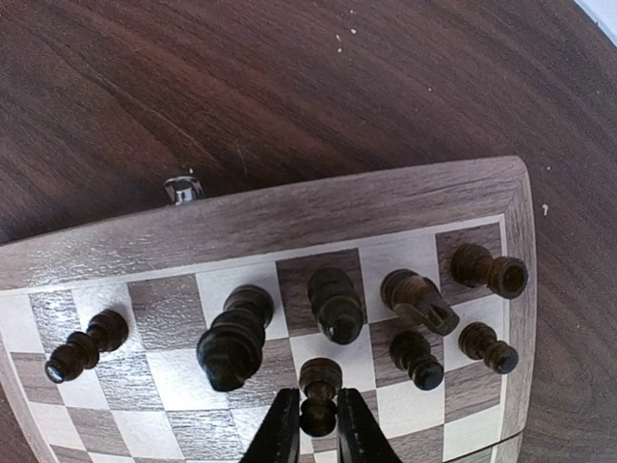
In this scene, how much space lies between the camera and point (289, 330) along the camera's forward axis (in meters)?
0.12

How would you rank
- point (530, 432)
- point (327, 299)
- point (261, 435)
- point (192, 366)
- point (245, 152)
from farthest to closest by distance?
point (530, 432) → point (245, 152) → point (192, 366) → point (327, 299) → point (261, 435)

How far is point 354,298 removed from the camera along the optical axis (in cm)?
8.7

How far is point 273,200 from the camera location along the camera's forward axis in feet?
0.38

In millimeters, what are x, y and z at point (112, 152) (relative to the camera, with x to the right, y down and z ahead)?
(-96, -36, 134)

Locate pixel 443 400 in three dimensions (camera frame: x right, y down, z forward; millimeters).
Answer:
(58, 77, 124)

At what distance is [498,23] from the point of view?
14.0 cm

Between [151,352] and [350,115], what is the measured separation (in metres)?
0.13

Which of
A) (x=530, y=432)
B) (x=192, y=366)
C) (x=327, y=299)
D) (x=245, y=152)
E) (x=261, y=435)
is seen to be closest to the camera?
(x=261, y=435)

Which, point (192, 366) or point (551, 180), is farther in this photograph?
point (551, 180)

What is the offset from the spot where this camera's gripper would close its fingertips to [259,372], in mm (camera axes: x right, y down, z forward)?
(-23, 2, 27)

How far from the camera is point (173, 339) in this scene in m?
0.12

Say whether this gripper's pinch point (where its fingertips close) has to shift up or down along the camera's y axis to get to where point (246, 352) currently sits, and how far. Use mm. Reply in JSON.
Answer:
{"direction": "up", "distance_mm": 26}

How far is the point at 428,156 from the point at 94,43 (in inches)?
7.21

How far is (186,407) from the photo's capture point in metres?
0.12

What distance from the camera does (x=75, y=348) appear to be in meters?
0.08

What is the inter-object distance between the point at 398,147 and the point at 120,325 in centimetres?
14.1

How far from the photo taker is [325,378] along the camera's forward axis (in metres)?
0.10

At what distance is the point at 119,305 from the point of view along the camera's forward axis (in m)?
0.12

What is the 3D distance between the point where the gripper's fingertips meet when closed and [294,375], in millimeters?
30

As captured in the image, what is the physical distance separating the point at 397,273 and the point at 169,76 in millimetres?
134

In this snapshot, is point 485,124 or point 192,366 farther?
point 485,124

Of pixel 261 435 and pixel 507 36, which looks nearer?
pixel 261 435

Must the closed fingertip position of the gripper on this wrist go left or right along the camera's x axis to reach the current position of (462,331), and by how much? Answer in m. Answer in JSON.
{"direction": "right", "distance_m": 0.060}

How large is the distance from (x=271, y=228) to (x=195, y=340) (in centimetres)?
5.4

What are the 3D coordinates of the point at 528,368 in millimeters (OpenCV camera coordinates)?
(105, 69, 126)

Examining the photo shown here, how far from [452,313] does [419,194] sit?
51 mm
